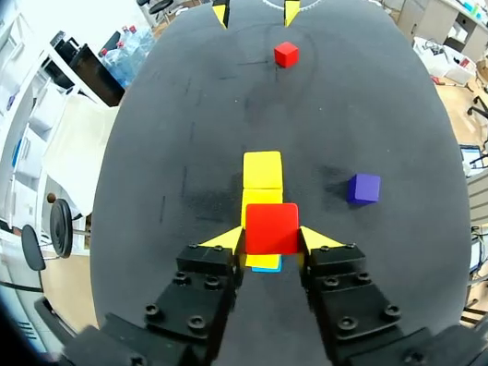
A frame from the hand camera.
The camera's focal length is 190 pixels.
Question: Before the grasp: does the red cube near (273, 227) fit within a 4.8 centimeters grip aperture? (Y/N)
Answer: Y

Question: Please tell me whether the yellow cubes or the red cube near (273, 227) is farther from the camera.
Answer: The yellow cubes

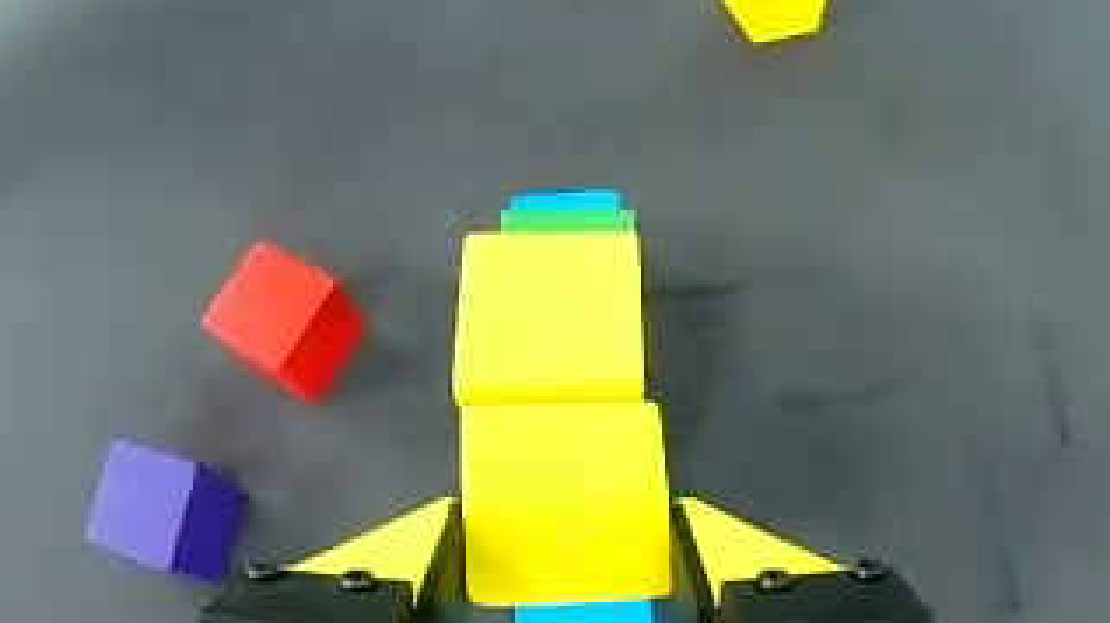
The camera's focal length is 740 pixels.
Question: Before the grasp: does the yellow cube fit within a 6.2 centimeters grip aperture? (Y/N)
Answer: Y

